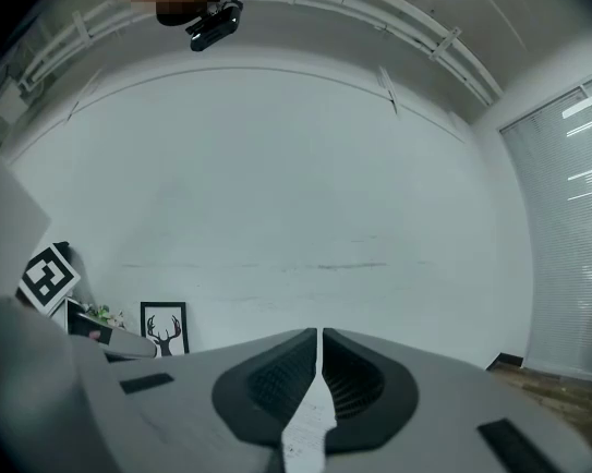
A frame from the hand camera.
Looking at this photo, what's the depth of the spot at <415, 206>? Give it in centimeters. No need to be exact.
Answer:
The camera is 68 cm from the spot at <415, 206>.
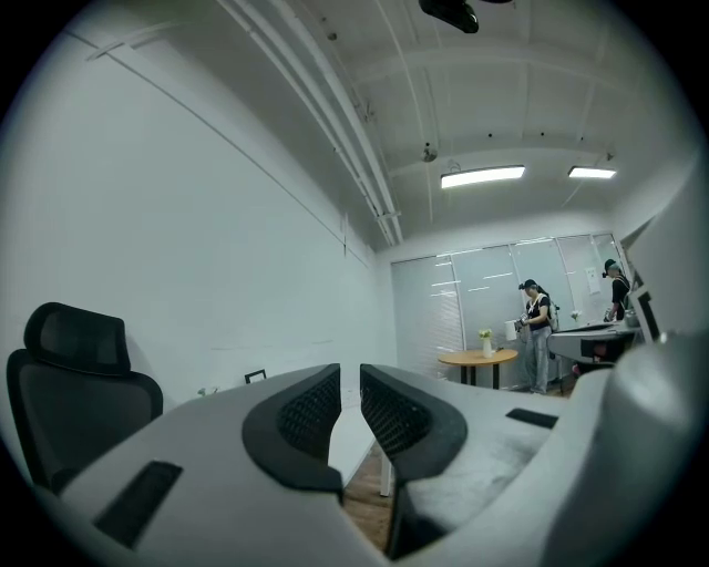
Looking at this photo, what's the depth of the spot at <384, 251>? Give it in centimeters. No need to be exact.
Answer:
The camera is 326 cm from the spot at <384, 251>.
